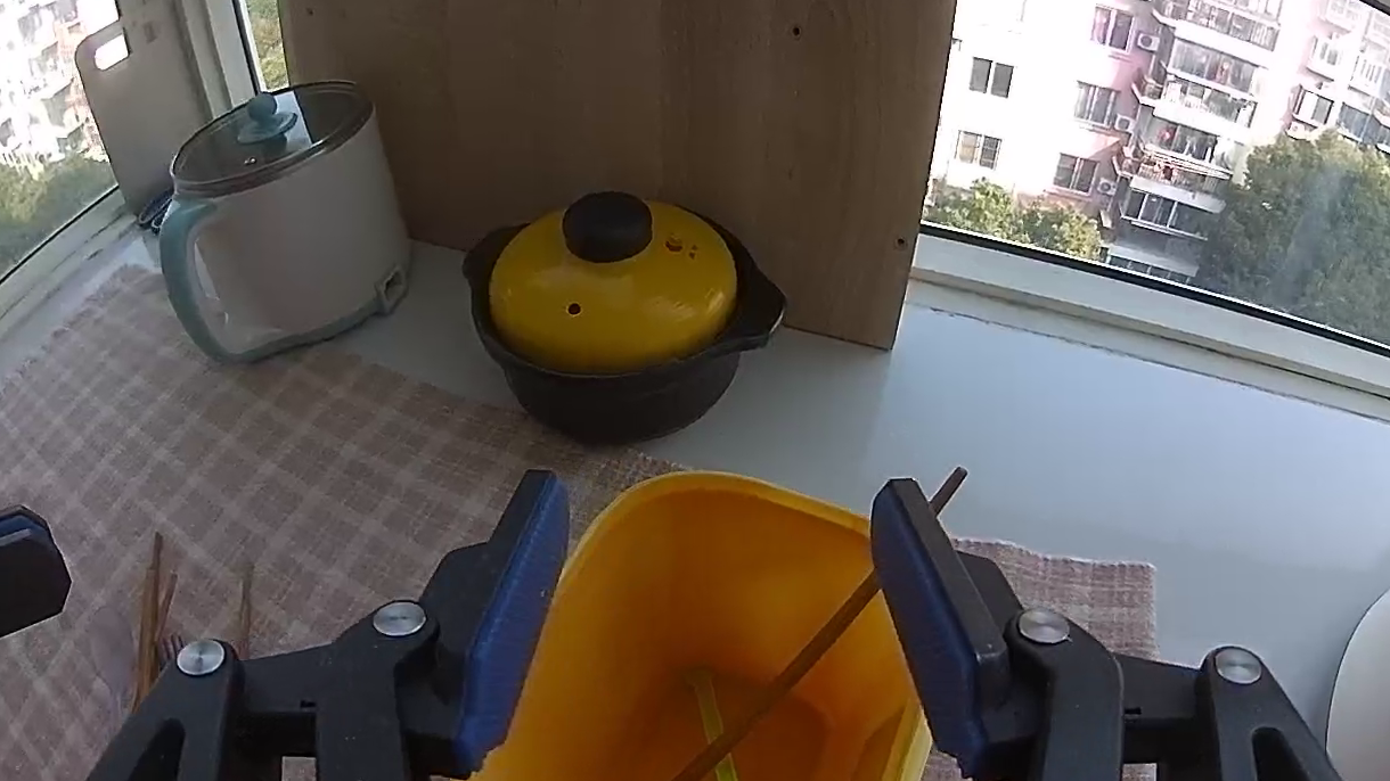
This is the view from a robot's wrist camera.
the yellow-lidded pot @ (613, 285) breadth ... 0.142 m
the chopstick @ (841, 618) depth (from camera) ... 0.201 m
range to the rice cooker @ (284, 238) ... 0.412 m
